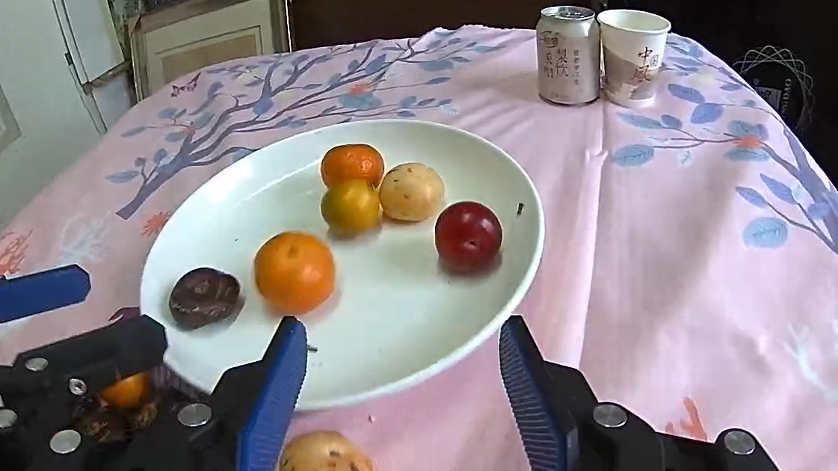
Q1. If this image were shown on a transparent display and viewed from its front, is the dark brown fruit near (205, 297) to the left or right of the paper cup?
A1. Left.

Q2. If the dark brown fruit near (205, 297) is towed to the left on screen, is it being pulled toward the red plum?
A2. No.

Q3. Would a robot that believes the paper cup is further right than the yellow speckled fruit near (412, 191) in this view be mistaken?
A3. No.

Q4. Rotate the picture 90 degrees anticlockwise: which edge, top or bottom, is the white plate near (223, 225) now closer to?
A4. Bottom.

